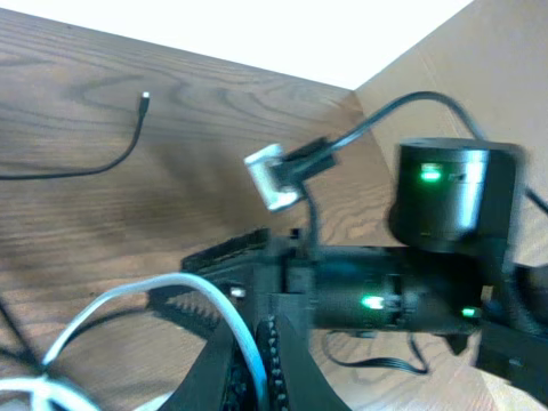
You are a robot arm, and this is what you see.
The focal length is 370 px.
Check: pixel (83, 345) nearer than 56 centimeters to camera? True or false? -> true
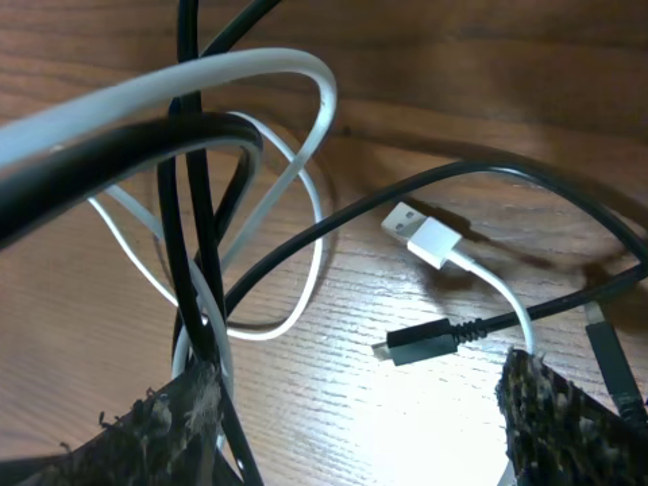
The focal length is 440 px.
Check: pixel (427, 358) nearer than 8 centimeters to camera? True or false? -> false
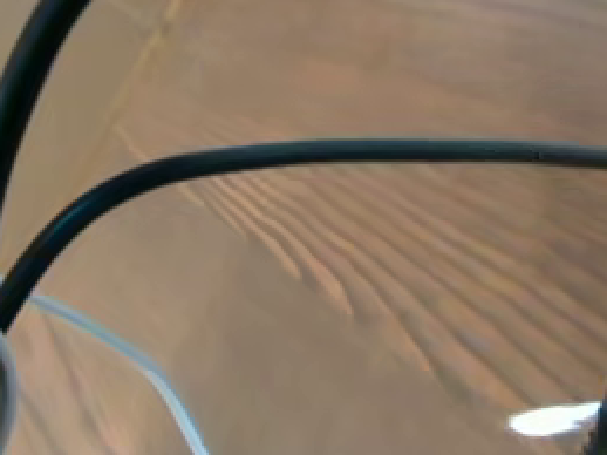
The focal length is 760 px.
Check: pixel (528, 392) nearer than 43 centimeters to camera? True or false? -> true
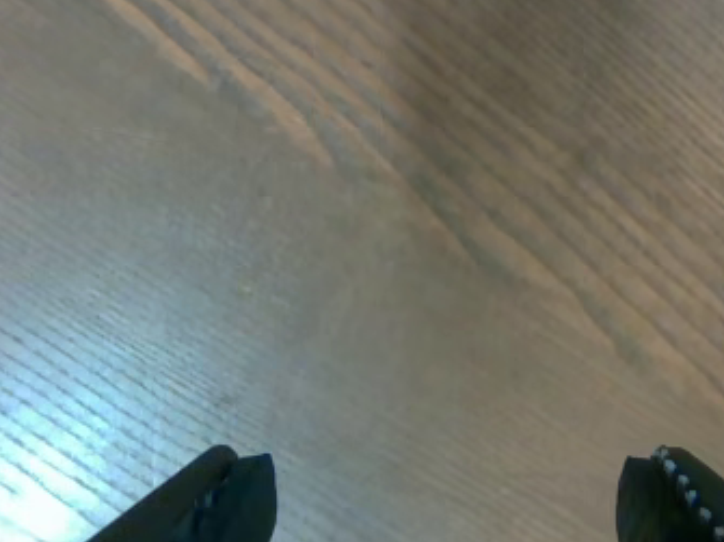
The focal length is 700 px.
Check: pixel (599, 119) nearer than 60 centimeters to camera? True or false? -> true
